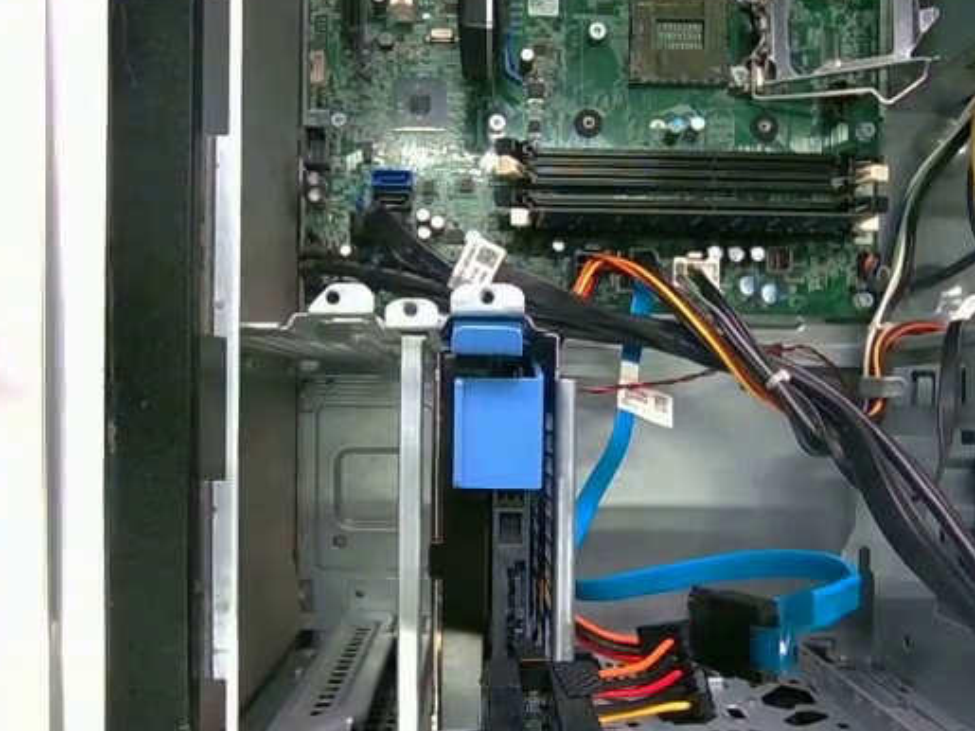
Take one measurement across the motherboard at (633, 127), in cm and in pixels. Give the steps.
Real size ≈ 24.5 cm
Edges: (306, 121), (881, 132)
Apparent size = √((881 - 306)² + (132 - 121)²) = 575 px
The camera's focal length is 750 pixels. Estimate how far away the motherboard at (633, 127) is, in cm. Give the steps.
Depth = focal length · real size / apparent size = 750 · 24.5 / 575 = 32.0 cm
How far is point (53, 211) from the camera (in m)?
0.335
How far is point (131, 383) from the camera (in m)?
0.160
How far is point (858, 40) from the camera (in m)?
0.318
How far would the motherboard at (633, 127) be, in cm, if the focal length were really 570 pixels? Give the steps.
Depth = focal length · real size / apparent size = 570 · 24.5 / 575 = 24.3 cm
